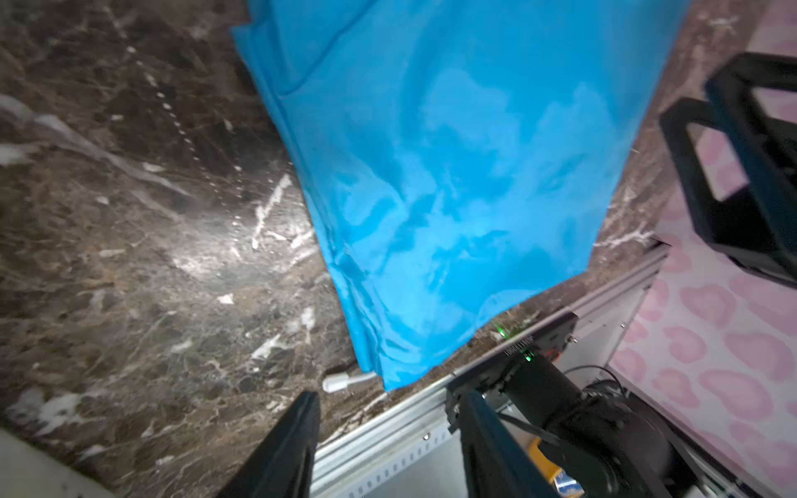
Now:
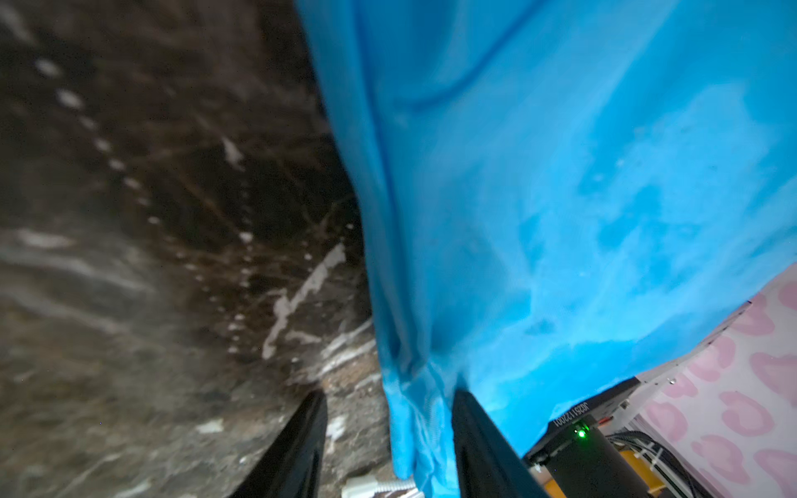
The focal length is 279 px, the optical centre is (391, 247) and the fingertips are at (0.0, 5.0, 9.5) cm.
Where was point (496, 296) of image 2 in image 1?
[385, 204]
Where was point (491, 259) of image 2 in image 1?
[376, 183]
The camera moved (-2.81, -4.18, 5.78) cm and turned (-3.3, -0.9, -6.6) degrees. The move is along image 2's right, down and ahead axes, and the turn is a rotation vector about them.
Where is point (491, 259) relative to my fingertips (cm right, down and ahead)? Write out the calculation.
Match in image 1: (376, 183)
Lens distortion: small
With the camera's turn undone = (376, 183) rotated by (3.3, 0.9, 6.6) degrees = (389, 165)
Disparity in x = 389 - 491 = -102 px
Pixels from centre = 389 - 391 = -2 px
Depth = (focal length × move right - pixels from centre × move ahead) / disparity = (279 × (-2.81) - (-2) × 5.78) / (-102) = (-783.99 - (-11.56)) / (-102) = -772.43 / (-102) = 7.6 cm
Right of the camera = (x - centre x) × depth / focal length = (491 - 391) × 7.6 / 279 = 2.7 cm
Down from the camera = (y - centre y) × depth / focal length = (259 - 247) × 7.6 / 279 = 0.3 cm
Offset = (right, down, depth) - fingertips = (2.7, 0.3, 7.6) - (0.0, 5.0, 9.5) = (2.7, -4.7, -1.9) cm
Is that point where the fingertips would close? no
